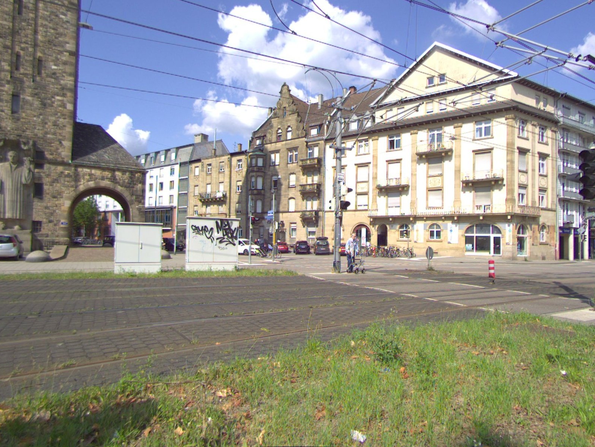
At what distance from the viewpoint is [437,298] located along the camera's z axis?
8.80 metres

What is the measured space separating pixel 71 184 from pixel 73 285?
2213cm

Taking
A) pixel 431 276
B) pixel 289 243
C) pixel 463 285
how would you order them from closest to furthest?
pixel 463 285 → pixel 431 276 → pixel 289 243

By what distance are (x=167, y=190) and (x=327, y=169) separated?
3709 centimetres

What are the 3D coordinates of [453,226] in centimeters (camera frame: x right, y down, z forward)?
(1766, 31, 4139)

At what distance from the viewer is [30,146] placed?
1045 inches

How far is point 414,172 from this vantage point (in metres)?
44.3

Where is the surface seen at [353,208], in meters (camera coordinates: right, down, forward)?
(7.51, -1.99, 48.89)

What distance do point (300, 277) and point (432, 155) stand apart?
117 feet

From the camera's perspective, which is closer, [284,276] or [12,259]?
[284,276]

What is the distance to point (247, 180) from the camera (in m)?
60.4

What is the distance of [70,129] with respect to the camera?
28.8 meters

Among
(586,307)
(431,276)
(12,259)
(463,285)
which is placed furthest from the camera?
(12,259)

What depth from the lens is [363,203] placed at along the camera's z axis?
159ft

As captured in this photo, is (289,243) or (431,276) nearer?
(431,276)

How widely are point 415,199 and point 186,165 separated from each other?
44467mm

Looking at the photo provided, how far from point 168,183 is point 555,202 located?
6403 centimetres

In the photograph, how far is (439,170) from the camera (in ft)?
140

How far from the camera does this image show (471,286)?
11430mm

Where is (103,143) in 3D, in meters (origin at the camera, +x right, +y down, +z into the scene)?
(-16.29, -6.44, 30.73)

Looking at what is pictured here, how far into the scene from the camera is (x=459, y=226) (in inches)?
1616

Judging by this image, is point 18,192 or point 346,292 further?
point 18,192

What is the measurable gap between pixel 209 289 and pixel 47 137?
83.4ft
